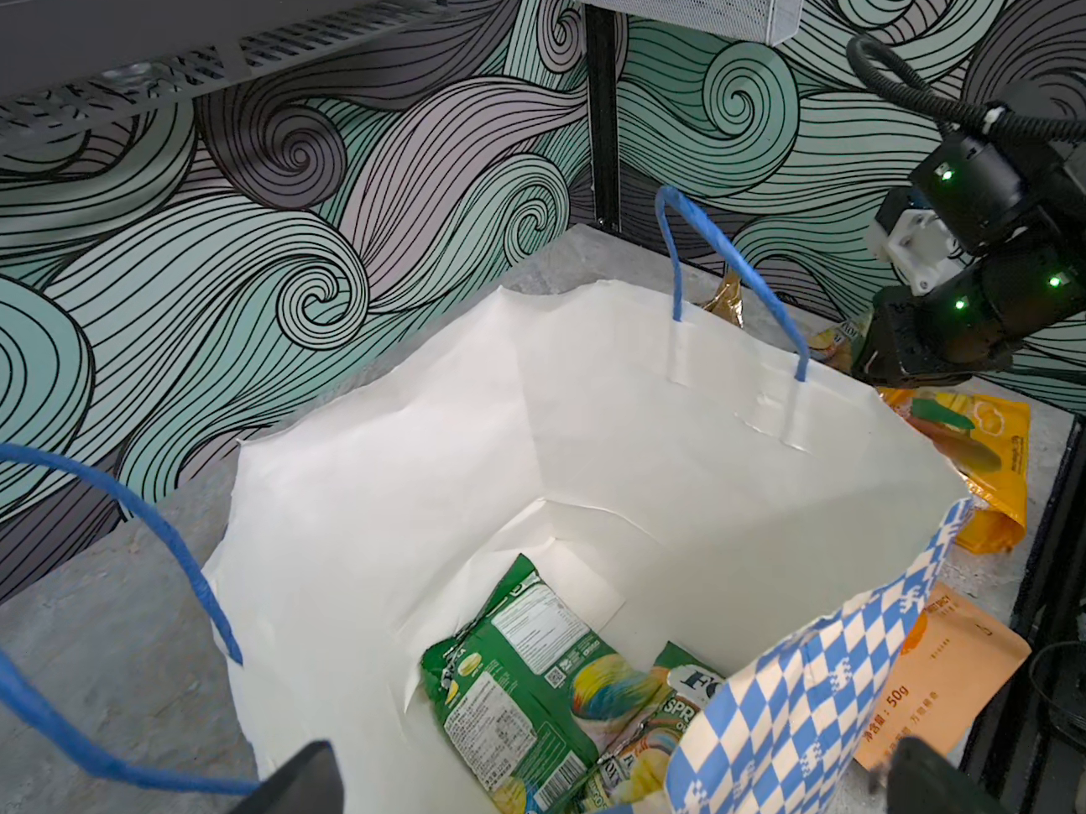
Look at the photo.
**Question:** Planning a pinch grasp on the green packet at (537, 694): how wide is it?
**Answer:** About 13.7 centimeters.

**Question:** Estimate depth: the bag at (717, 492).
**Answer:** About 37.0 centimeters.

